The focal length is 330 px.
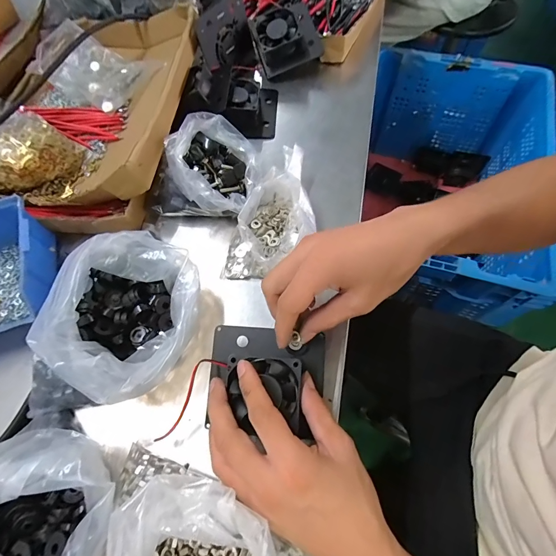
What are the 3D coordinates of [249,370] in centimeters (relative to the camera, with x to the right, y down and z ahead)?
(-2.2, 7.2, 25.6)

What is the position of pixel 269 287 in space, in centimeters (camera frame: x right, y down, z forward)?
(-0.7, 0.7, 26.7)

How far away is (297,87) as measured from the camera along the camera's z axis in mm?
492

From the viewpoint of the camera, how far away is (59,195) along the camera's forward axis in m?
0.41

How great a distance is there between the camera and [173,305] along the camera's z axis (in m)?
0.31

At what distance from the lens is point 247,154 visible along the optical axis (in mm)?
376

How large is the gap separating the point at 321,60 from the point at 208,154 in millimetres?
267

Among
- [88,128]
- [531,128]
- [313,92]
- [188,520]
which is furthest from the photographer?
[531,128]

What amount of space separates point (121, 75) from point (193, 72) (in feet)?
0.43

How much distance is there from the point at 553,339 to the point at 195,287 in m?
1.33

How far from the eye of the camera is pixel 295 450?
0.22 metres

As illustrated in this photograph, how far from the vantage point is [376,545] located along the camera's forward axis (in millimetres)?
213

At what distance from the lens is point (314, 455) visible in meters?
0.22

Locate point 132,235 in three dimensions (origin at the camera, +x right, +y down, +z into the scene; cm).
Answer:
(-13.8, -4.1, 31.3)

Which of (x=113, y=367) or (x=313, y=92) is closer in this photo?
(x=113, y=367)

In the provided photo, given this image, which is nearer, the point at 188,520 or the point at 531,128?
the point at 188,520

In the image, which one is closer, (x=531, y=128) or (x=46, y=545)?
(x=46, y=545)

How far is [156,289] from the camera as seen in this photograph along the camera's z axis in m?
0.33

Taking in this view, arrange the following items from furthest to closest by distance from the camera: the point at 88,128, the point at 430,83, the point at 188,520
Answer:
the point at 430,83 → the point at 88,128 → the point at 188,520

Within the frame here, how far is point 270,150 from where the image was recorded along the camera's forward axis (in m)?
0.43

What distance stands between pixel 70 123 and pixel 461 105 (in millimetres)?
878

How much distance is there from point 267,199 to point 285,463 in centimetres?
27.5

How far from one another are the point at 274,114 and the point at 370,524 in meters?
0.47
